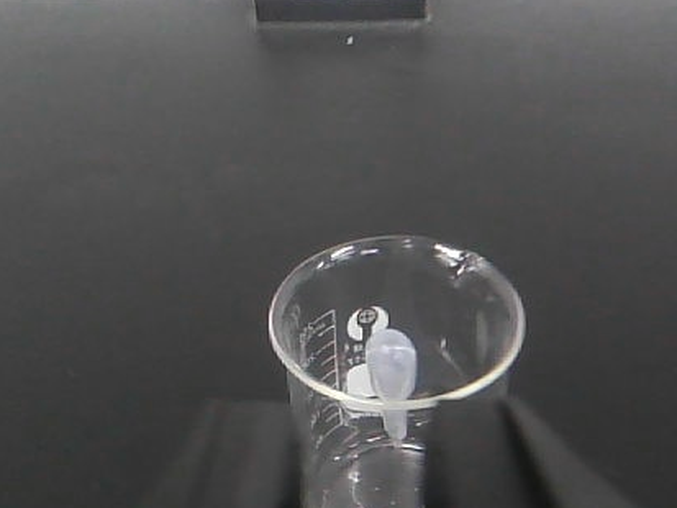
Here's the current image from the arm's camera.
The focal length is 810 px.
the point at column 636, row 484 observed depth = 0.305 m
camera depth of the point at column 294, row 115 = 0.562 m
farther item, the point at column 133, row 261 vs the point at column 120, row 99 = the point at column 120, row 99
